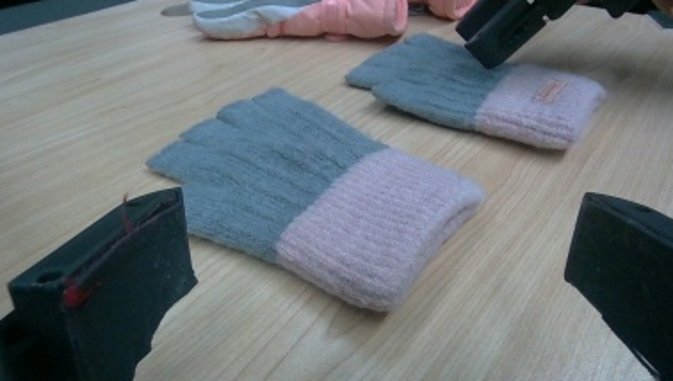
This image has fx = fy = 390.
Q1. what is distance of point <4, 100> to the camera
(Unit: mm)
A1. around 283 mm

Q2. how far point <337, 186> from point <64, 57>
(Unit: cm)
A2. around 31.7 cm

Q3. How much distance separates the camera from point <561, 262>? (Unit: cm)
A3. around 15.2 cm

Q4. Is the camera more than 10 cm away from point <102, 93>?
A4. yep

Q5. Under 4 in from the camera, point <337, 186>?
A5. nope

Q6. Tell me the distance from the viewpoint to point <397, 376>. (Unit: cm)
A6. around 12.3 cm

